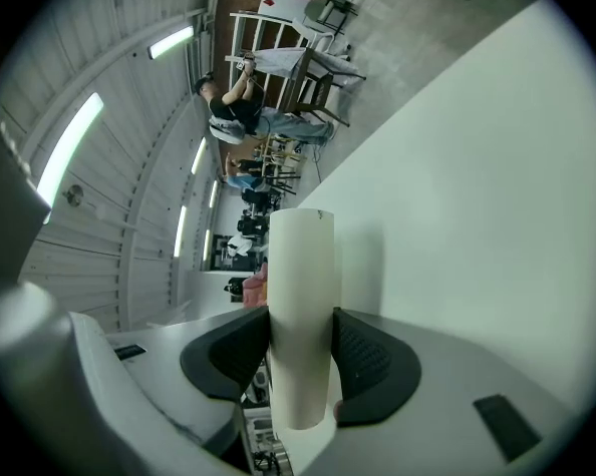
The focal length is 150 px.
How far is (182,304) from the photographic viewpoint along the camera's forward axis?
3.62m

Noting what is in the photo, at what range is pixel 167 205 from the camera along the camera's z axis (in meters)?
2.85

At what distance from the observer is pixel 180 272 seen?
12.064 ft

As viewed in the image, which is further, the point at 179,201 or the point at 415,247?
the point at 179,201

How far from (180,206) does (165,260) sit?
1.50 m

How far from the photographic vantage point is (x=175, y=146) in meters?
2.60

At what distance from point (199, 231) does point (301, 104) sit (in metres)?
5.23

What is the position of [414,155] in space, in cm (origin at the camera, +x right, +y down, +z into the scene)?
(6.0, -4.2, 6.0)

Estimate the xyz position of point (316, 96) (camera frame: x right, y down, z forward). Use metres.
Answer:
(0.190, -1.526, 1.254)

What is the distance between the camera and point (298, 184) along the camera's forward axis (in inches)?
104.77

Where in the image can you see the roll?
(302,277)

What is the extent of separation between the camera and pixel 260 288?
2.17m

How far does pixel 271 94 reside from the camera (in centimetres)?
291.0

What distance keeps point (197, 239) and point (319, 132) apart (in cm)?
521.6

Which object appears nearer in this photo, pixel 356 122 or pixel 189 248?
pixel 356 122

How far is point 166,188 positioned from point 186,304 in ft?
10.22

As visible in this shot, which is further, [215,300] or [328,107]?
[215,300]

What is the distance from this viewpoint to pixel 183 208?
3002 millimetres
